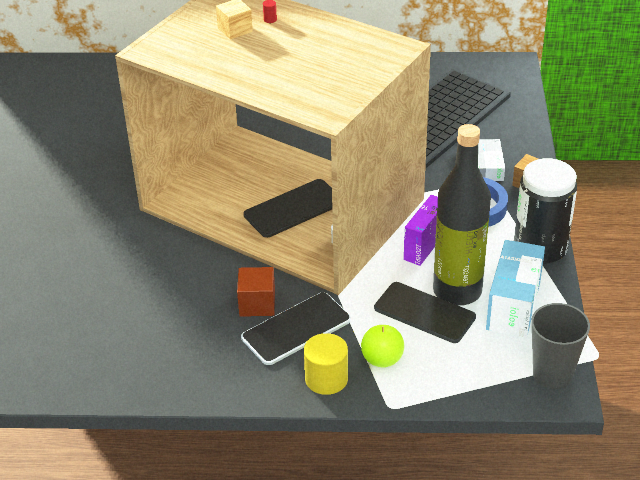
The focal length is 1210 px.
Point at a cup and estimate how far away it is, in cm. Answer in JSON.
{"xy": [557, 356], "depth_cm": 165.7}
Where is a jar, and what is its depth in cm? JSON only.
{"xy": [546, 206], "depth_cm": 182.4}
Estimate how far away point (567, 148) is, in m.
3.568
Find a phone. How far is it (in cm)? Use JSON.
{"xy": [295, 328], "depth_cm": 180.4}
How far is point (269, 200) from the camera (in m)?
2.014
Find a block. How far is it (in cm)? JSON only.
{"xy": [234, 18], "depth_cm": 183.5}
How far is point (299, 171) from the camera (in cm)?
208.4
